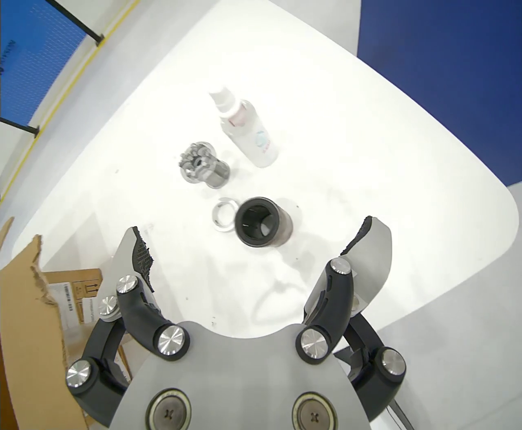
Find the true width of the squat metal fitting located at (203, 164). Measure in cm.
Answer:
Maybe 4.9 cm.
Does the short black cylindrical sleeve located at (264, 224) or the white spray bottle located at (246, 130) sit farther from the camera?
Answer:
That's the short black cylindrical sleeve.
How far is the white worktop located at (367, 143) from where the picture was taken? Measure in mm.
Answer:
Close to 228 mm.
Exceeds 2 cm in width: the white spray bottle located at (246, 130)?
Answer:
yes
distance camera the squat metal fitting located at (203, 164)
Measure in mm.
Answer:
It's roughly 244 mm from the lens.
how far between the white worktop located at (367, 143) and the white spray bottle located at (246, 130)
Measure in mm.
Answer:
~149 mm
